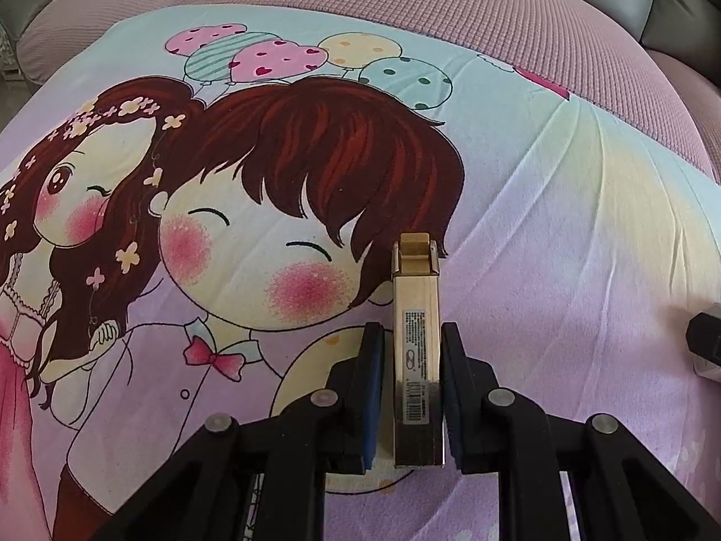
Kindly provide the distance between the cartoon bedsheet @ (x=576, y=208) and the slim gold box @ (x=417, y=308). I need it in inches. Reply in plain English.
The segment joining the cartoon bedsheet @ (x=576, y=208) and the slim gold box @ (x=417, y=308) has a length of 4 inches.
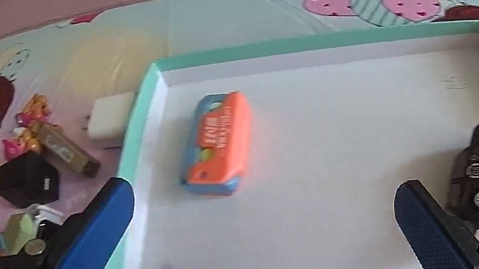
Kindly provide the distance between the orange-and-blue case @ (x=219, y=150) and the teal-rimmed tray @ (x=141, y=116). I need it in inches. Reply in plain English.
The segment joining the orange-and-blue case @ (x=219, y=150) and the teal-rimmed tray @ (x=141, y=116) has a length of 3 inches.
